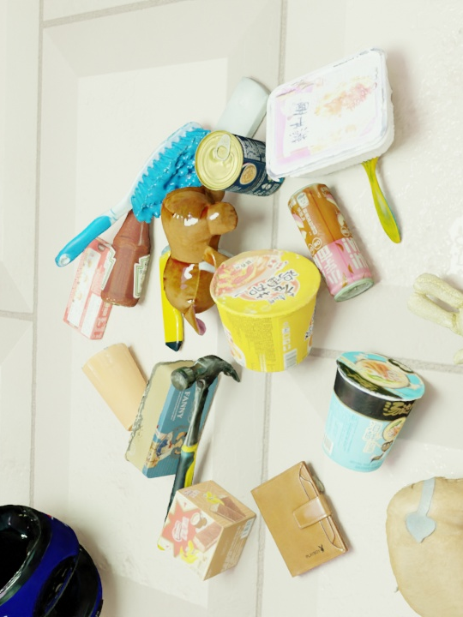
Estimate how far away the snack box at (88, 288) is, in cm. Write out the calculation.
Edge pixels: (107, 242), (81, 334)
Actual size across the view ≈ 15.5 cm
Size in the image = √((107 − 81)² + (334 − 242)²) = 96 px
Focal length ≈ 790 px
Distance = focal length × actual size ÷ size in the image = 790 × 15.5 ÷ 96 = 127.6 cm
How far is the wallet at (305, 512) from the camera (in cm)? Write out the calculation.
Edge pixels: (279, 473), (323, 564)
Actual size across the view ≈ 13.5 cm
Size in the image = √((323 − 279)² + (564 − 473)²) = 101 px
Distance = focal length × actual size ÷ size in the image = 790 × 13.5 ÷ 101 = 105.6 cm
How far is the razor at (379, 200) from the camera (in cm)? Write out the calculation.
Edge pixels: (369, 159), (395, 243)
Actual size across the view ≈ 10.8 cm
Size in the image = √((395 − 369)² + (243 − 159)²) = 88 px
Distance = focal length × actual size ÷ size in the image = 790 × 10.8 ÷ 88 = 97.0 cm
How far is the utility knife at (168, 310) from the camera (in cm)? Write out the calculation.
Edge pixels: (166, 246), (176, 351)
Actual size across the view ≈ 16.0 cm
Size in the image = √((176 − 166)² + (351 − 246)²) = 105 px
Distance = focal length × actual size ÷ size in the image = 790 × 16.0 ÷ 105 = 120.4 cm
